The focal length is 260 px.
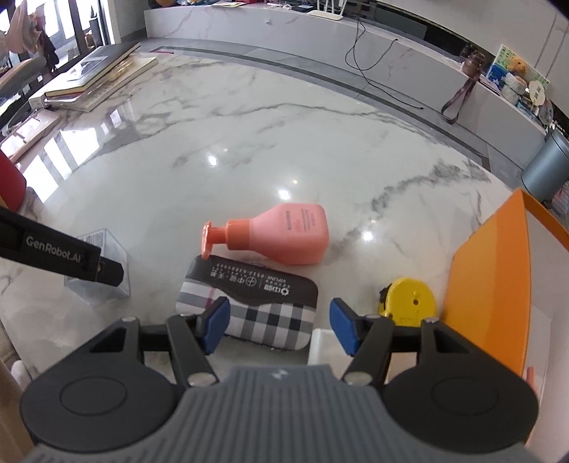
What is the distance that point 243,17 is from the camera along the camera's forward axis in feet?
4.343

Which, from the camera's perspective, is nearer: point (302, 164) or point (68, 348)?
point (68, 348)

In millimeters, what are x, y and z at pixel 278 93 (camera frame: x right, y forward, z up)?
(-4, 392, 241)

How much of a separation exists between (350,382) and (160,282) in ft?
0.682

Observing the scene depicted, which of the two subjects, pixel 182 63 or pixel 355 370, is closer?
pixel 355 370

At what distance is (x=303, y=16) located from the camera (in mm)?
1173

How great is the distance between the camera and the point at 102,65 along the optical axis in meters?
0.365

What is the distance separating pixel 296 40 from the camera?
1329 millimetres

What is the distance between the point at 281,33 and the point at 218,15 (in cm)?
53.5

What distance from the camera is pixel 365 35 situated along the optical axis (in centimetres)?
111.0

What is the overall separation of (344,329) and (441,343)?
0.144ft

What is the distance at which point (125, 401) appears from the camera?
0.043 m

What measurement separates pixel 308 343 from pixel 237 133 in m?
0.271

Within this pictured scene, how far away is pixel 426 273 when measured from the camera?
0.244 m

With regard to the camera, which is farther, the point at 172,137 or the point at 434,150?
the point at 434,150

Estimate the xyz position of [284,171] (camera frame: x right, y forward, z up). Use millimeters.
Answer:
(3, 297, 78)

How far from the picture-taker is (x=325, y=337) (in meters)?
0.179

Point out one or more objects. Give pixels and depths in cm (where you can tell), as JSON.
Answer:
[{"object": "plaid case", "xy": [248, 310], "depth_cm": 19.2}, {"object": "orange box", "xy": [487, 285], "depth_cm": 16.0}, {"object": "yellow tape measure", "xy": [408, 299], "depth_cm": 20.7}, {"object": "white flat box", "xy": [320, 347], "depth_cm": 17.5}, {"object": "pink pump bottle", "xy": [284, 234], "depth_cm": 20.6}, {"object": "clear box", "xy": [103, 289]}]
